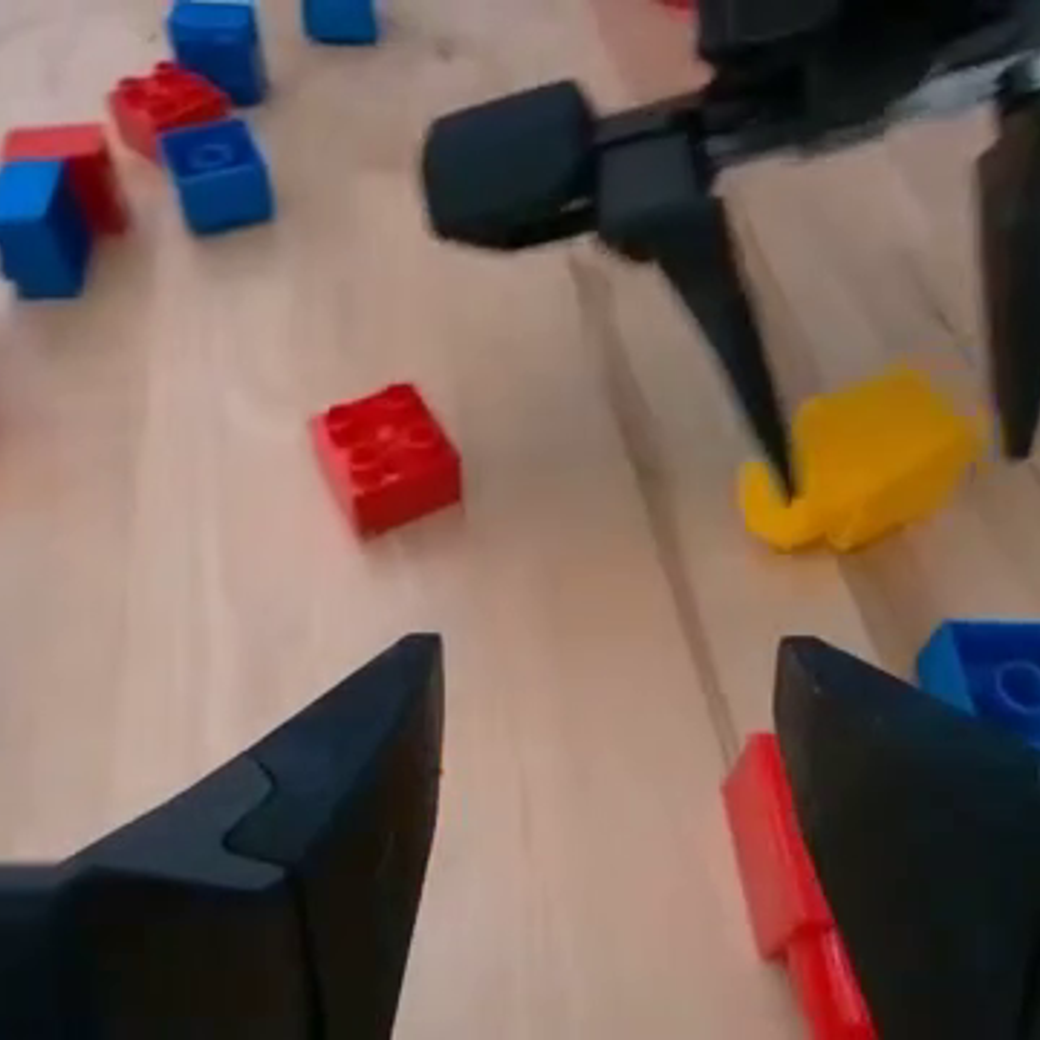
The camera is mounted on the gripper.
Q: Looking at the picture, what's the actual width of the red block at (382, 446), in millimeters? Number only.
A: 32
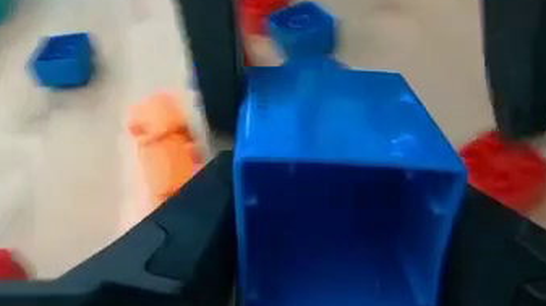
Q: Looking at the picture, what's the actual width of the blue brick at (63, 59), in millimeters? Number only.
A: 37
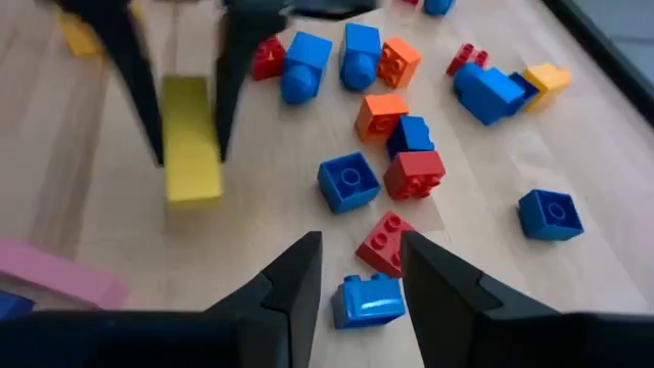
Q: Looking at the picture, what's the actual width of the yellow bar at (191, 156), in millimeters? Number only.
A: 24
